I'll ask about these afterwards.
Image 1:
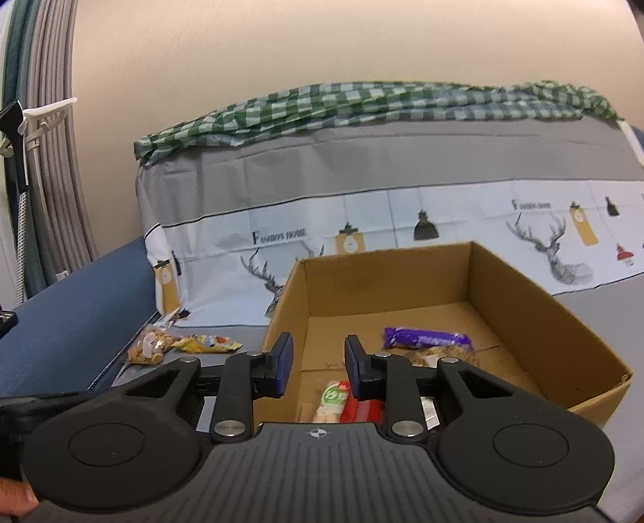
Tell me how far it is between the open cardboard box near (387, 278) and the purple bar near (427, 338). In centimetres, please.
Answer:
13.0 cm
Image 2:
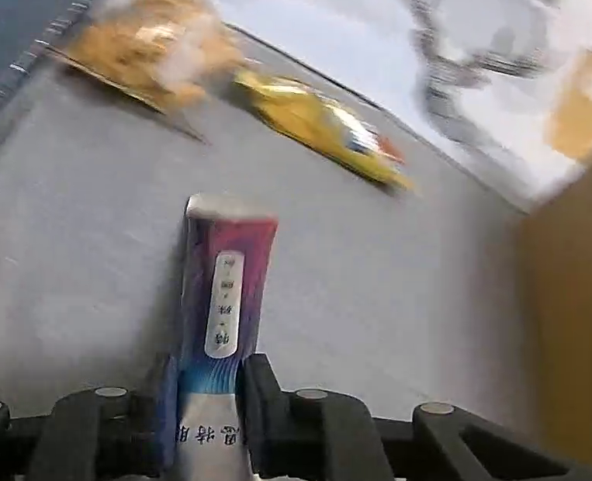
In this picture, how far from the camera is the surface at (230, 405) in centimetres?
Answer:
14.2 cm
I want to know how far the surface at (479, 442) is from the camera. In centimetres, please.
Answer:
8.7 cm
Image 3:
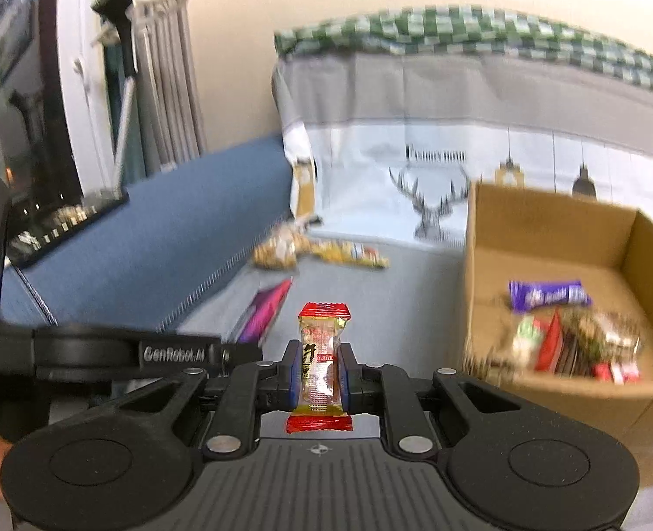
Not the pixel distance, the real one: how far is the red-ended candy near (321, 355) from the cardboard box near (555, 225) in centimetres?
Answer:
42.2 cm
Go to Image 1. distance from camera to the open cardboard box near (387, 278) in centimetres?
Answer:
45.2 cm
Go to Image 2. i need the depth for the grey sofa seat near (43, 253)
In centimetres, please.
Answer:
19.6 cm
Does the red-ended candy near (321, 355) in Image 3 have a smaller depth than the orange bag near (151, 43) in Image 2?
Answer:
Yep
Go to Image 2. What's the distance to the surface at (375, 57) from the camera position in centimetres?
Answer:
45.6 cm
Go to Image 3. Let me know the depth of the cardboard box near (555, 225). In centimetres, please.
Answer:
37.5 cm
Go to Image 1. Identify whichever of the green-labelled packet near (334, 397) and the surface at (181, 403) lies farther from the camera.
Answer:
The green-labelled packet near (334, 397)
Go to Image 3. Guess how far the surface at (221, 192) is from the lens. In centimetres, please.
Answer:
43.9 cm
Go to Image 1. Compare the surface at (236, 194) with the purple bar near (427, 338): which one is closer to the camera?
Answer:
The purple bar near (427, 338)
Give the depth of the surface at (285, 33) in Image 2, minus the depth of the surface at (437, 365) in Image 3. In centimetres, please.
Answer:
9.9 cm
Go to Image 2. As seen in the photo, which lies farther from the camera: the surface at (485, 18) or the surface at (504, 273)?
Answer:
The surface at (485, 18)
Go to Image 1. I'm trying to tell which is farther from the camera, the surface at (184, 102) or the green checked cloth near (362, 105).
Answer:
The surface at (184, 102)
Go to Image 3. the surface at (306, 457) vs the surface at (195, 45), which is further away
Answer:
The surface at (195, 45)
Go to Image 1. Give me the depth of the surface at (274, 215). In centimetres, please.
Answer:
66.0 cm
